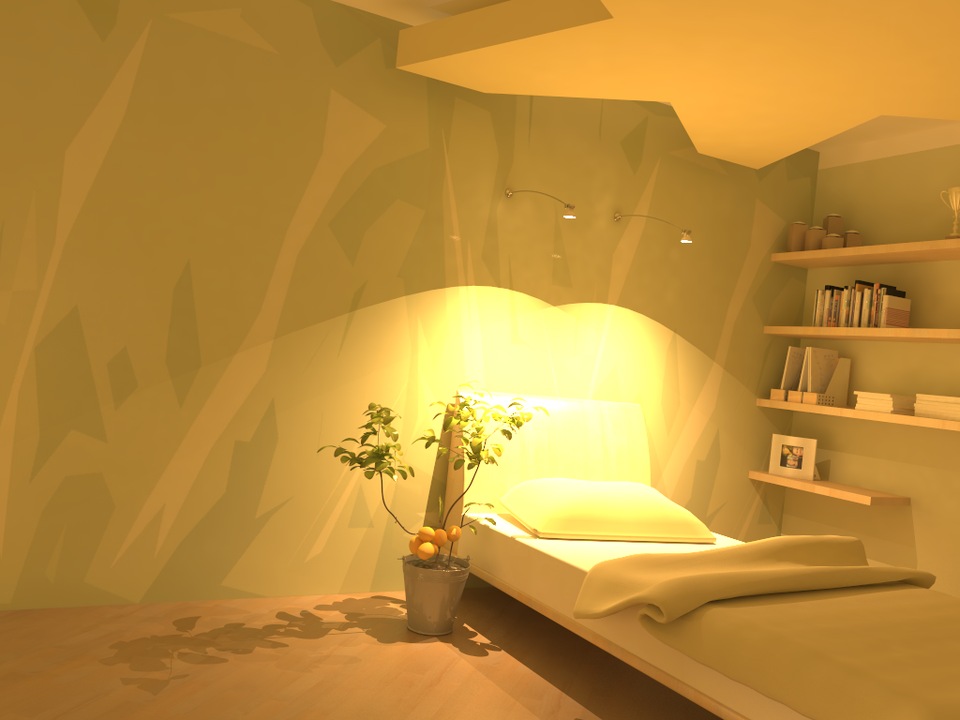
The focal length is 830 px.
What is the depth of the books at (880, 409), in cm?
403.6
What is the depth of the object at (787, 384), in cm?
455.4
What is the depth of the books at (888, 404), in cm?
403.0
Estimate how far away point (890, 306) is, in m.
4.059
